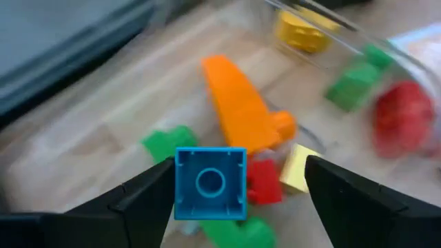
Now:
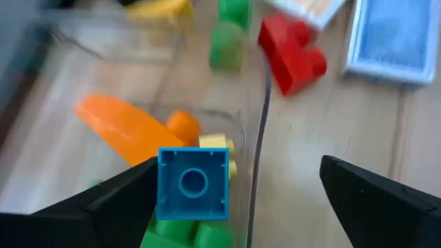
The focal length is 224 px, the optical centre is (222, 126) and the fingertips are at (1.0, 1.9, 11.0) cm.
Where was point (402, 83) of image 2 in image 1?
out of view
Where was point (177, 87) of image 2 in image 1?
[289, 89]
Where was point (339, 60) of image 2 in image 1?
out of view
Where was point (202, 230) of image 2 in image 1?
[253, 223]
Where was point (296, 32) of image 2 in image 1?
[425, 108]
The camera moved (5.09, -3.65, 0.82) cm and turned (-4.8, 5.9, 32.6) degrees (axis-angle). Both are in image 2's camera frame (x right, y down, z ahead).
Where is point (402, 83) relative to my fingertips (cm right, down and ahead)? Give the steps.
Same point in image 1: out of view, so can't triangulate
Depth by eye ≈ 18.4 cm
Right of the camera ≈ 15.0 cm
Down from the camera ≈ -3.5 cm
From the fingertips = (right, down, depth) − fingertips = (15.0, -3.5, 18.4) − (1.0, 1.9, 11.0) = (14.0, -5.4, 7.4) cm
Between the fingers? no
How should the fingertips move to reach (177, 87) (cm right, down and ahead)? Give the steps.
Same point in image 1: (289, 89)
Lens distortion: small
Corrected for the turn = (289, 89) rotated by (4.8, -5.9, -32.6) degrees = (231, 47)
Parallax in x = 231 − 177 = 54 px
Pixels from centre = 231 − 222 = 9 px
Depth = (focal length × move right − pixels from centre × move ahead) / parallax = (224 × 5.09 − 9 × 0.82) / 54 = (1140.16 − 7.38) / 54 = 1132.78 / 54 = 21.0 cm
Right of the camera = (x − centre x) × depth / focal length = (177 − 222) × 21.0 / 224 = -4.2 cm
Down from the camera = (y − centre y) × depth / focal length = (87 − 126) × 21.0 / 224 = -3.7 cm
From the fingertips = (right, down, depth) − fingertips = (-4.2, -3.7, 21.0) − (1.0, 1.9, 11.0) = (-5.2, -5.6, 10.0) cm
Between the fingers? no
